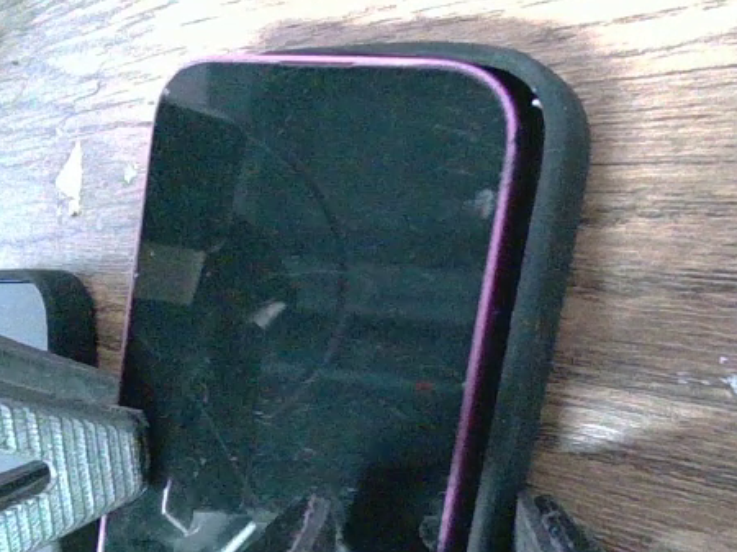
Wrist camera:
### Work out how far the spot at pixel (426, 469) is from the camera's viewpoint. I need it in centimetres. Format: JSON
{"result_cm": 9.2}

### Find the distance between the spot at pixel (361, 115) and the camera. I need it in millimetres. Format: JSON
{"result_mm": 101}

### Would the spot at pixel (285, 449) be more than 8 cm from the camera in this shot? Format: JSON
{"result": true}

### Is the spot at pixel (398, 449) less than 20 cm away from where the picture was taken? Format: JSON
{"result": true}

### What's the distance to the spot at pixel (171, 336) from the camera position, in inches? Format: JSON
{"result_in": 4.9}

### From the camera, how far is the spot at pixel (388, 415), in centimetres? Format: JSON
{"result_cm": 9.7}

